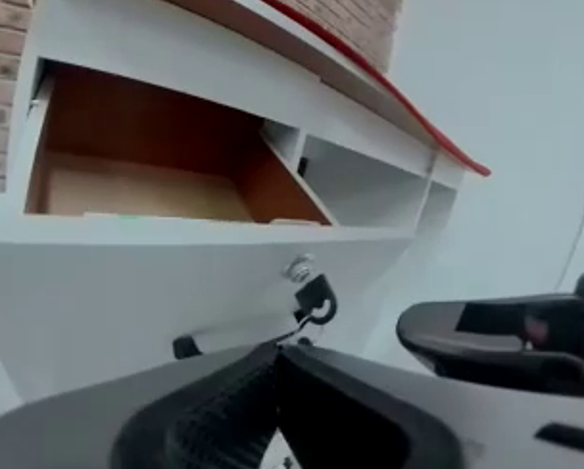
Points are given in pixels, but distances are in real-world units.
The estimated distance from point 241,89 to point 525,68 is 52.4 in.
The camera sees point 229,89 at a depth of 10.9 in.
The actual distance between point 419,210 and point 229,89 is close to 25.2 in.
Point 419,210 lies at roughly 29.8 in from the camera.
